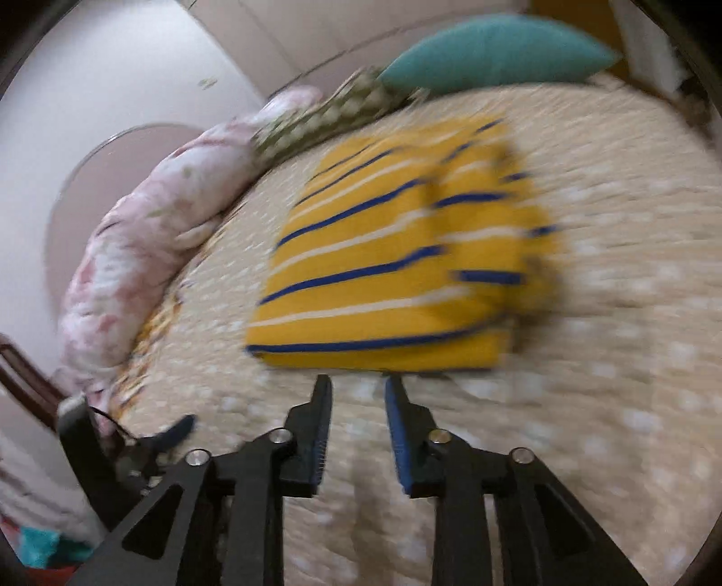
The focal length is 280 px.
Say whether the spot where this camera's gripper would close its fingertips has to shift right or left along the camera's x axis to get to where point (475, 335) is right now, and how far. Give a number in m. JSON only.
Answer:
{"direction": "right", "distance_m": 0.054}

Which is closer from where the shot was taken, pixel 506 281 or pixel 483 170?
pixel 506 281

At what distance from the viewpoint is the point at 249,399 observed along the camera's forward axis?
0.201m

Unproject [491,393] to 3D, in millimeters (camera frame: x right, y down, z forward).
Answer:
(65, 40, 118)

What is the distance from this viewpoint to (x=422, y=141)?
0.160 meters

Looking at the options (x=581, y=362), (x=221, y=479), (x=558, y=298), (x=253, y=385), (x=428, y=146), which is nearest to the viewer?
(x=221, y=479)

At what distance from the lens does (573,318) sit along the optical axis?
0.113 m

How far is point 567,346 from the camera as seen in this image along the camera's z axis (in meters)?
0.108

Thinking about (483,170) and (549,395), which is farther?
(483,170)

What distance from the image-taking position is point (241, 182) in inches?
25.23

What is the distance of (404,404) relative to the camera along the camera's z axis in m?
0.097

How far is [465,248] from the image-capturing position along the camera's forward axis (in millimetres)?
120

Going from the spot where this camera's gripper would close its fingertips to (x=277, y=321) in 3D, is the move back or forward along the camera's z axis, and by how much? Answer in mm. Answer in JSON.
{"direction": "forward", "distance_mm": 53}

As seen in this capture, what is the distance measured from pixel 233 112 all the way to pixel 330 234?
2.205 m

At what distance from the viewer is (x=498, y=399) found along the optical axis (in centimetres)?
11.5

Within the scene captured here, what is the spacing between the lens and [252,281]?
32.0 centimetres

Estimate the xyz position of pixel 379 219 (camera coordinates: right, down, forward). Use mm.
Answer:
(13, -52, 153)

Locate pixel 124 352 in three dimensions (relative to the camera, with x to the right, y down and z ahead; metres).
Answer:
(-0.537, 0.099, 0.470)

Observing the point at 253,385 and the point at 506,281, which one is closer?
the point at 506,281

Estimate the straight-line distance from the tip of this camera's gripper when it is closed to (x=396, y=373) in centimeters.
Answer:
3.1

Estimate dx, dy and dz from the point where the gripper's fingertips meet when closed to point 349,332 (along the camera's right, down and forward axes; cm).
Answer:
(-0.5, -2.4, 2.1)

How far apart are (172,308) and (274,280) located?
39.0cm

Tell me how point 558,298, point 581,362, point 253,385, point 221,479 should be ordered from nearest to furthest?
point 221,479, point 581,362, point 558,298, point 253,385

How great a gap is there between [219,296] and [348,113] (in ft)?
1.379

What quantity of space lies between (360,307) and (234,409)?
0.142m

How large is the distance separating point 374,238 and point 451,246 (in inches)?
1.84

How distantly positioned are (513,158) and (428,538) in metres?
0.225
